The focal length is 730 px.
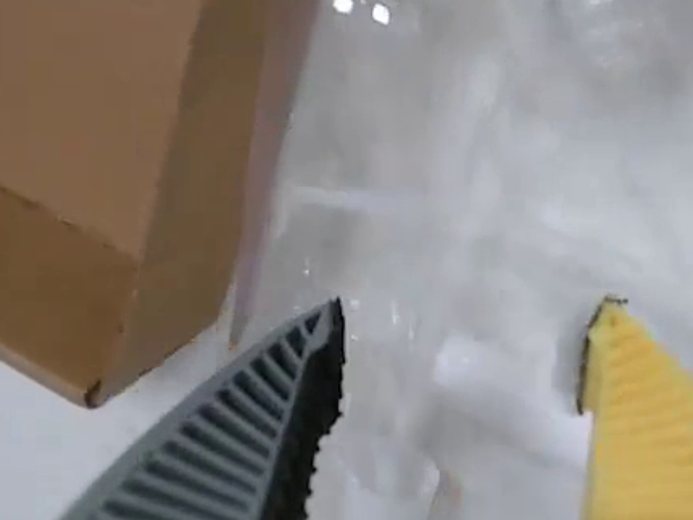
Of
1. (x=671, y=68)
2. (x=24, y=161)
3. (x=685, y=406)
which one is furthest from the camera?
(x=24, y=161)

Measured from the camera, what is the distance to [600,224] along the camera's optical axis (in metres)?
0.169

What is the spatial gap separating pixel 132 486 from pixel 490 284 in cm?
11.2

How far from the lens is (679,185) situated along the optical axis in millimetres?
160

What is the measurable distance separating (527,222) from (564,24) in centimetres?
4.7

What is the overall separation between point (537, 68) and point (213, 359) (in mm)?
129

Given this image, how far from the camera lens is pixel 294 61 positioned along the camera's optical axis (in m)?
0.190

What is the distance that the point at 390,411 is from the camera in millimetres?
204

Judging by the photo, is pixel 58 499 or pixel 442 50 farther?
pixel 58 499

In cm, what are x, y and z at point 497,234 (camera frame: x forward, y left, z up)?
(17.8, -3.7, 0.6)

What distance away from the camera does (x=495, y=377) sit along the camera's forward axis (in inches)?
7.36

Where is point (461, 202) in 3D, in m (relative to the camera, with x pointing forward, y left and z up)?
(0.180, -0.029, 0.014)

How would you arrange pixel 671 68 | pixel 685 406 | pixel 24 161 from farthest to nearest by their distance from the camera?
1. pixel 24 161
2. pixel 671 68
3. pixel 685 406

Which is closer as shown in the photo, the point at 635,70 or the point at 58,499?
the point at 635,70

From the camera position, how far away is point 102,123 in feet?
0.802

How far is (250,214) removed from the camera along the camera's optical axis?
0.684ft

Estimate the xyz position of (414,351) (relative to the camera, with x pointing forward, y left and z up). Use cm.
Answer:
(19.6, -1.8, -2.5)

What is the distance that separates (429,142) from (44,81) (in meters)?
0.143

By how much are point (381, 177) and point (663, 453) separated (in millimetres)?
112

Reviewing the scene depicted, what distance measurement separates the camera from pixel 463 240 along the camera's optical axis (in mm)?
182

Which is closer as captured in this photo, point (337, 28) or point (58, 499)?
point (337, 28)

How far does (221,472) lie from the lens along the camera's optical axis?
0.095 m
